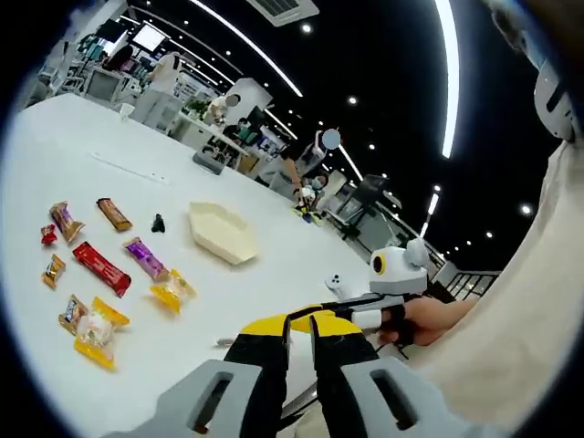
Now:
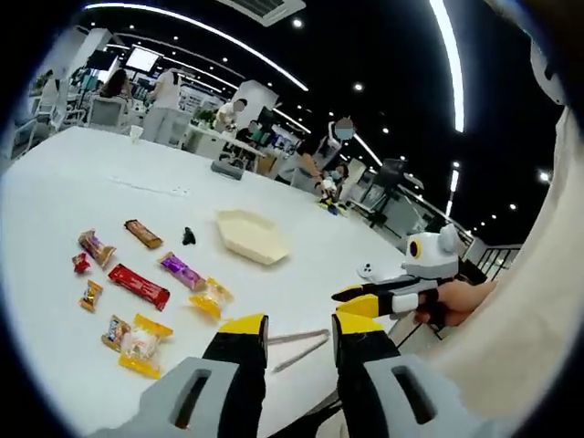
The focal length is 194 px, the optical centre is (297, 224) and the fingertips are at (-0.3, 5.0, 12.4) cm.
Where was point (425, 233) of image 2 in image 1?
[392, 247]
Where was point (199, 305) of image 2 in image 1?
[159, 296]
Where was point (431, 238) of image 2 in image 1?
[396, 252]
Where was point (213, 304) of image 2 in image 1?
[173, 297]
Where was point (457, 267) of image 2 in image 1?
[426, 284]
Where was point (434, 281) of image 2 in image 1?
[400, 297]
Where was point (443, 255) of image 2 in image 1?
[411, 269]
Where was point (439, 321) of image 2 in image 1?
[407, 341]
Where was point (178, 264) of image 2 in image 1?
[143, 250]
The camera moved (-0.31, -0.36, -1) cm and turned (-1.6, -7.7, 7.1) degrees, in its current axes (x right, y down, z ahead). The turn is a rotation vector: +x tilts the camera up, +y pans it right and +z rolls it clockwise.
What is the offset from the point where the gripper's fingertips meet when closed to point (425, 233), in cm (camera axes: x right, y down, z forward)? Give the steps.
In image 1: (392, 247)
Lens distortion: too large to triangulate
Depth by eye ≈ 22.8 cm
Right of the camera ≈ 17.9 cm
Down from the camera ≈ 1.2 cm
From the fingertips = (right, down, depth) - fingertips = (17.9, 1.2, 22.8) - (-0.3, 5.0, 12.4) = (18.2, -3.8, 10.4) cm
Between the fingers? no
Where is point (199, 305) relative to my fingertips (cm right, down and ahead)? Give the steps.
In image 1: (159, 296)
Lens distortion: too large to triangulate
Depth by eye ≈ 22.1 cm
Right of the camera ≈ -13.2 cm
Down from the camera ≈ 10.8 cm
From the fingertips = (right, down, depth) - fingertips = (-13.2, 10.8, 22.1) - (-0.3, 5.0, 12.4) = (-12.9, 5.8, 9.7) cm
Between the fingers? no
